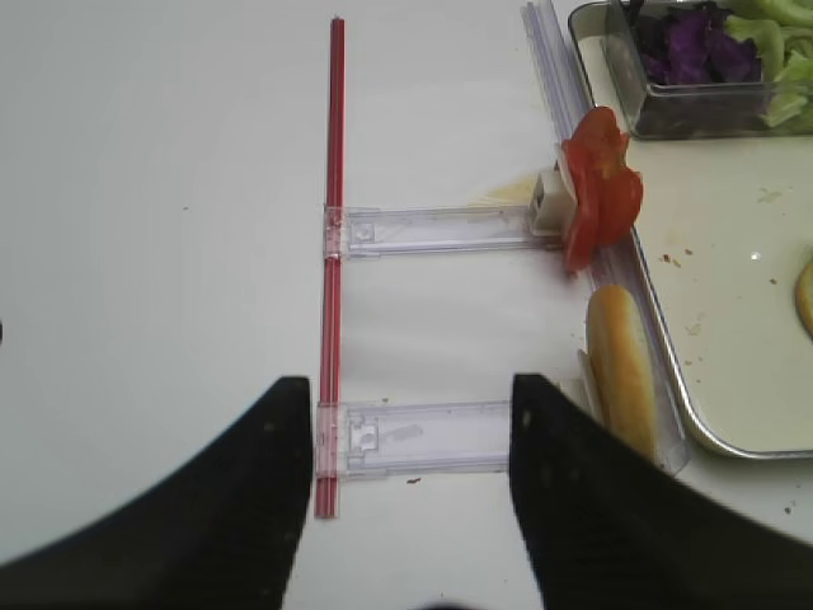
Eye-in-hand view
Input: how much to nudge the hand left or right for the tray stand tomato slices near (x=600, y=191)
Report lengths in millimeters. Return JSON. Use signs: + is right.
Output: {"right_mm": 113}
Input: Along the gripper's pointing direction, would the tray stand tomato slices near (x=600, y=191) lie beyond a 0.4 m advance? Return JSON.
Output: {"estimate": false}
